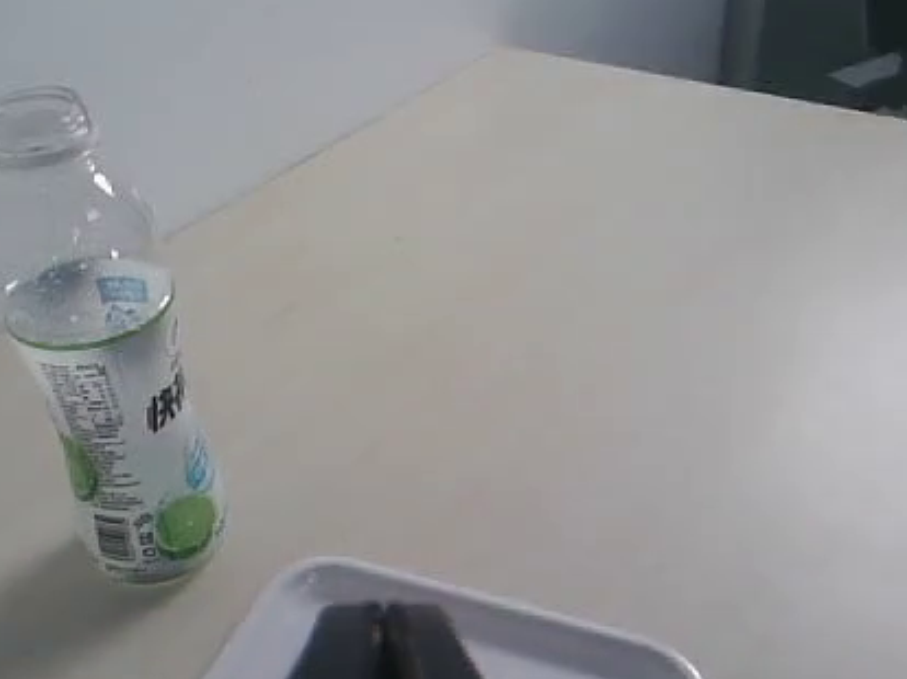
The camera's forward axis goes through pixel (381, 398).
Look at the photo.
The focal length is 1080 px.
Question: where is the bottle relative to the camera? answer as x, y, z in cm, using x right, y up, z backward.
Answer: [-11.2, 4.3, -40.6]

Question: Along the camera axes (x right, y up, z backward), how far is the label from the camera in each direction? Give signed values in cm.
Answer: [-10.2, -3.5, -46.9]

